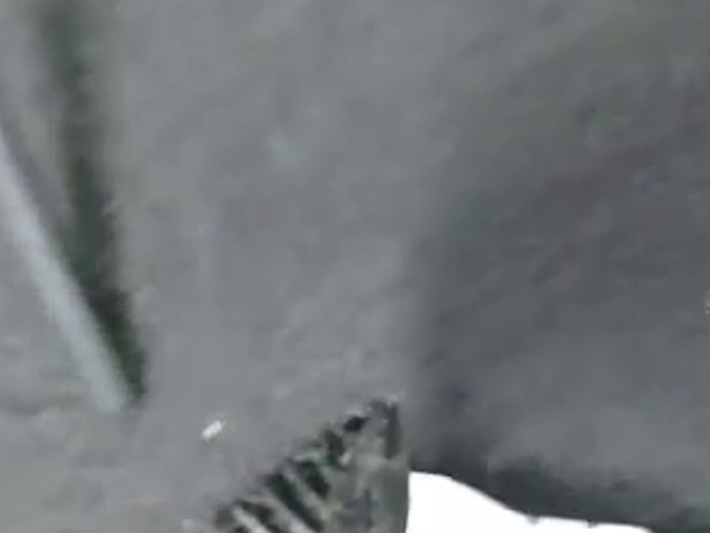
- I want to know how far the spot at pixel (x=674, y=452) is from the camera.
- 11.8 cm
- How far back from the lens is the spot at pixel (x=581, y=187)?
- 11.0 cm
- Guess how far the spot at pixel (x=679, y=531) is from the lens.
- 12.1 cm
- How far off is the spot at pixel (x=674, y=452) from the spot at pixel (x=94, y=443)?
- 7.3 cm
- What's the camera's distance to the spot at pixel (x=94, y=443)?
- 13.7 cm
- Give me the range from the camera to the spot at pixel (x=216, y=477).
- 13.4 cm
- what is distance of the spot at pixel (x=227, y=212) to the camera
- 12.1 cm
